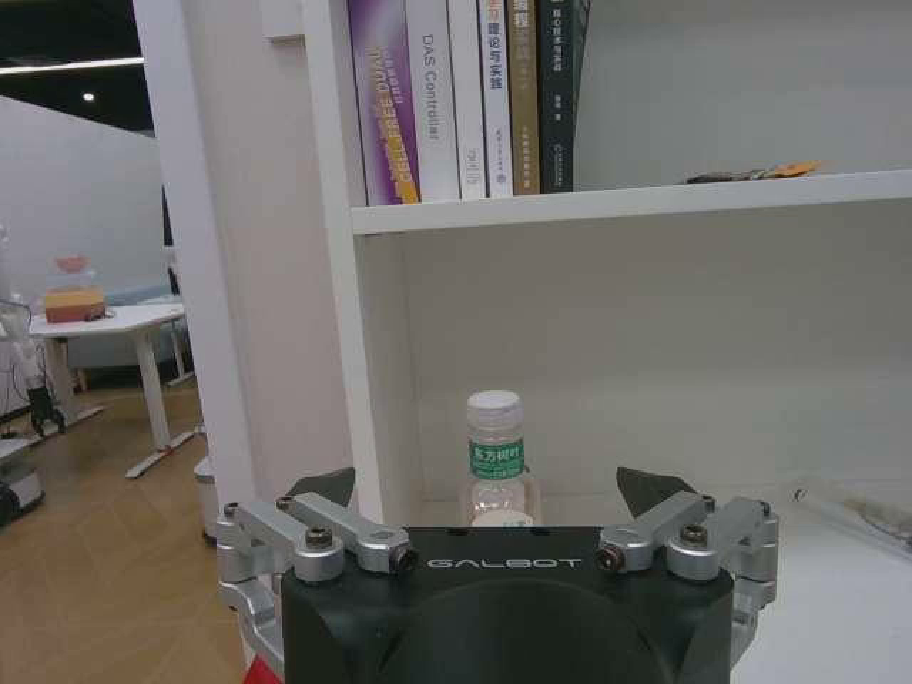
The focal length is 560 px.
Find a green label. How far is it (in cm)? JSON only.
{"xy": [502, 462], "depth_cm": 40.8}
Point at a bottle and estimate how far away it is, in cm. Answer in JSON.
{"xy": [502, 498], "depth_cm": 40.9}
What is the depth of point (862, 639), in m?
0.427
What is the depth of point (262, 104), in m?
0.608
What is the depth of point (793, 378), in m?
0.642
